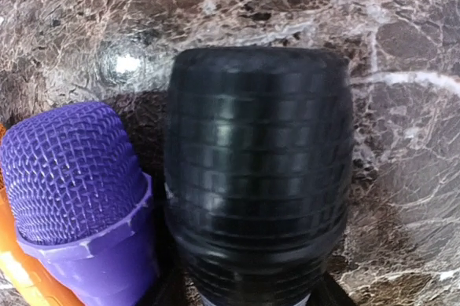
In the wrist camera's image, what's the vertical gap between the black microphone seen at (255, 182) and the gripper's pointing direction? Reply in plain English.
Around 6.0 cm up, I think.

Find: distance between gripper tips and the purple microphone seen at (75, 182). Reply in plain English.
Something like 7.0 cm.

